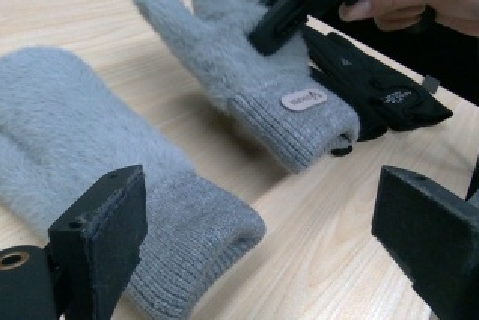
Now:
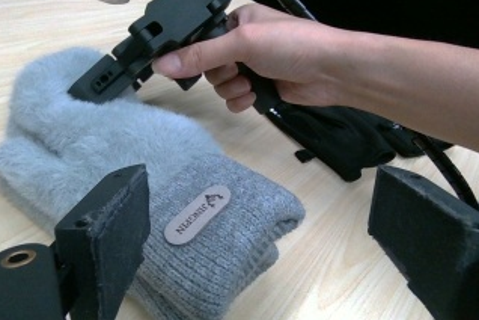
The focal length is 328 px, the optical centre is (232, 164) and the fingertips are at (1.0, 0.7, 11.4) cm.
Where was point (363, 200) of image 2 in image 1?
[355, 174]
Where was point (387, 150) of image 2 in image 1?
[379, 123]
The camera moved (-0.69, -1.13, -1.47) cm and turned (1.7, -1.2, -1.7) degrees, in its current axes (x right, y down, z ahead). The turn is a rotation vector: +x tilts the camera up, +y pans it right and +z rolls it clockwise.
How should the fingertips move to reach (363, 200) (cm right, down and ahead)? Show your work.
In image 1: (355, 174)
Lens distortion: small
With the camera's turn undone = (355, 174) rotated by (-1.7, 1.2, 1.7) degrees = (363, 188)
Parallax in y = 188 - 200 = -12 px
Pixels from centre = 188 - 164 = 24 px
Depth = (focal length * move down - pixels from centre * move ahead) / parallax = (328 * (-1.13) - 24 * (-1.47)) / (-12) = (-370.64 - (-35.28)) / (-12) = -335.36 / (-12) = 27.9 cm
Right of the camera = (x - centre x) * depth / focal length = (363 - 232) * 27.9 / 328 = 11.1 cm
Down from the camera = (y - centre y) * depth / focal length = (200 - 164) * 27.9 / 328 = 3.1 cm
Offset = (right, down, depth) - fingertips = (11.1, 3.1, 27.9) - (1.0, 0.7, 11.4) = (10.1, 2.4, 16.5) cm
Between the fingers? no
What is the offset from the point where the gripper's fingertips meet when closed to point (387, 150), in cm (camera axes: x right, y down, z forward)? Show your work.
In image 1: (379, 123)
Lens distortion: small
With the camera's turn undone = (379, 123) rotated by (-1.7, 1.2, 1.7) degrees = (388, 137)
Parallax in y = 137 - 150 = -13 px
Pixels from centre = 137 - 164 = -27 px
Depth = (focal length * move down - pixels from centre * move ahead) / parallax = (328 * (-1.13) - (-27) * (-1.47)) / (-13) = (-370.64 - 39.69) / (-13) = -410.33 / (-13) = 31.6 cm
Right of the camera ~ 15.1 cm
Down from the camera ~ -1.4 cm
Offset = (right, down, depth) - fingertips = (15.1, -1.4, 31.6) - (1.0, 0.7, 11.4) = (14.1, -2.1, 20.2) cm
Between the fingers? no
